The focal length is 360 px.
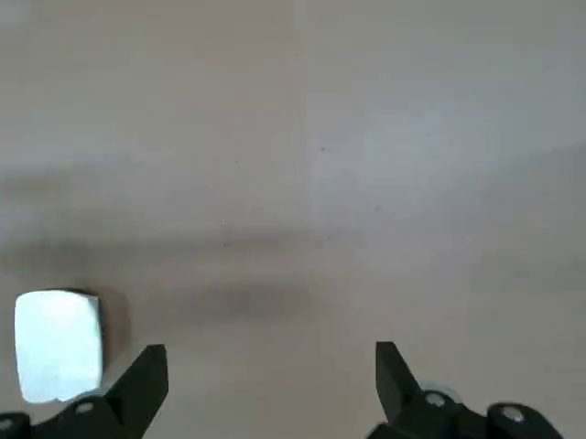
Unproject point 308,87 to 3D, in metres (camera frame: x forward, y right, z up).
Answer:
(0.437, 0.017, 0.166)

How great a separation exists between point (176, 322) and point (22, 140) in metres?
0.323

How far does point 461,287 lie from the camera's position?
17.14 inches

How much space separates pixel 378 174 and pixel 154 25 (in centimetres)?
34.3

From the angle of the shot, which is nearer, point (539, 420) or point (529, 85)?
point (539, 420)

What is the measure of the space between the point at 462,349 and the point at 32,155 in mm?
620

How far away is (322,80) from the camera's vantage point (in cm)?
43.5

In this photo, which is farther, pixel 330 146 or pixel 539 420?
pixel 330 146

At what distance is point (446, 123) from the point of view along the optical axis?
0.425 metres

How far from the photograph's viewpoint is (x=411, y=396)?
0.339ft

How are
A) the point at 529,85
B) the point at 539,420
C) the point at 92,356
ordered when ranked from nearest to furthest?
the point at 539,420, the point at 529,85, the point at 92,356

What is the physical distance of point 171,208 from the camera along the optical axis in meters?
0.464

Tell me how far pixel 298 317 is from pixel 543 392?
315mm

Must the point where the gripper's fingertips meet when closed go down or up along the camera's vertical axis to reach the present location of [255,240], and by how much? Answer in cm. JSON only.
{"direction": "up", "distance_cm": 3.0}

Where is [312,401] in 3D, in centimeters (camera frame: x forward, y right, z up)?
(46.3, 2.4, -23.8)

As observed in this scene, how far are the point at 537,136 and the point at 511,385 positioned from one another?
1.004 feet

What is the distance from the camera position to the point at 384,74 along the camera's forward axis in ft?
1.404

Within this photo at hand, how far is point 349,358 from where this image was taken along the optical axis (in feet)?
1.493

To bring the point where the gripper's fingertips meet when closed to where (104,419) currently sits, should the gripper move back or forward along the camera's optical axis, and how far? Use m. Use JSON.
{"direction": "back", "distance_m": 0.064}

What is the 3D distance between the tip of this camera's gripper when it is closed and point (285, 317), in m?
0.312

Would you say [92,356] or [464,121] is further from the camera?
[92,356]

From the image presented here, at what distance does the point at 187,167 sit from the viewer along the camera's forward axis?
459 millimetres

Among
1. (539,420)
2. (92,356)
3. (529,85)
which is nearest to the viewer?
(539,420)

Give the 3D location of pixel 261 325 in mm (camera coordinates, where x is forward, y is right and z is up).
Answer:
(464, -43, -136)

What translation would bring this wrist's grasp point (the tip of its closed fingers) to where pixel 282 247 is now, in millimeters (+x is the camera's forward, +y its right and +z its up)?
(298, -6, 21)

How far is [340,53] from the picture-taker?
16.98 inches

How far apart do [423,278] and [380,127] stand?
7.64 inches
